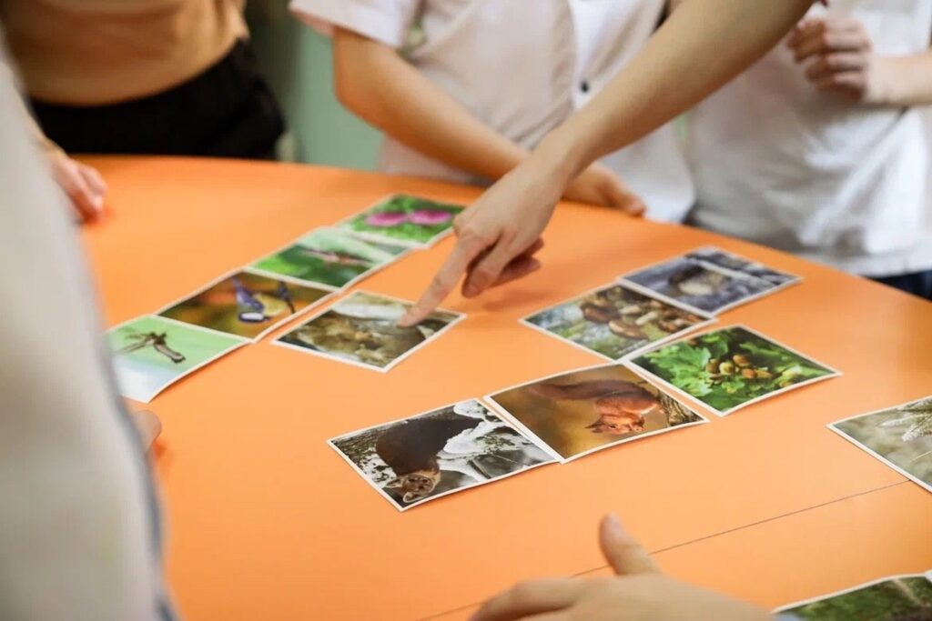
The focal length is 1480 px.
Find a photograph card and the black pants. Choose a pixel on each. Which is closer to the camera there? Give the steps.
Photograph card: pixel (438, 454), depth ≈ 103.4 cm
Black pants: pixel (179, 117), depth ≈ 176.1 cm
Compare the depths: 103.4 < 176.1
Closer to the camera: photograph card
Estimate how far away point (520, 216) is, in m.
1.253
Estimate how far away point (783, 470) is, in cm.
101.8
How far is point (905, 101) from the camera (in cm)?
144.4
